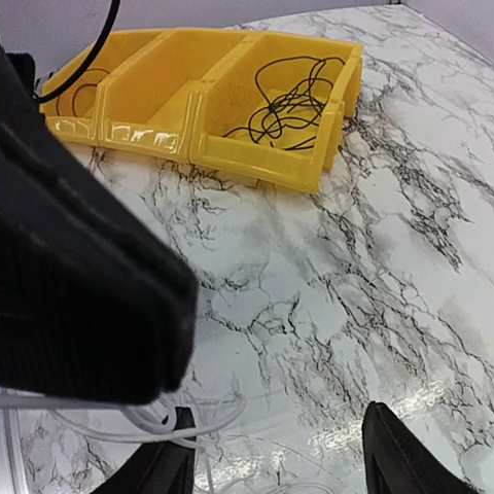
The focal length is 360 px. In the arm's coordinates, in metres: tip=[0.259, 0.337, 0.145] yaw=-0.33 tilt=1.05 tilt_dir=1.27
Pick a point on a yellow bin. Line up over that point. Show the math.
Yellow bin: pixel (172, 93)
Spot straight below the gripper: (290, 442)
Gap right in the image ≈ -0.139 m
Gap up in the image ≈ 0.387 m
Image right, in the arm's axes = (cos(yaw), sin(yaw)) = (cos(-0.33), sin(-0.33)) = (0.946, -0.324)
Image up, in the arm's axes = (-sin(yaw), cos(yaw)) = (0.324, 0.946)
Move = gap right × image right + gap up × image up = -0.139 × (0.946, -0.324) + 0.387 × (0.324, 0.946) = (-0.006, 0.411) m
New position = tip + move = (0.259, 0.337) + (-0.006, 0.411) = (0.253, 0.748) m
Distance to move = √((-0.006)² + 0.411²) = 0.411 m
Lined up to begin with (within 0.02 m)? 0.411 ≥ 0.02, so no
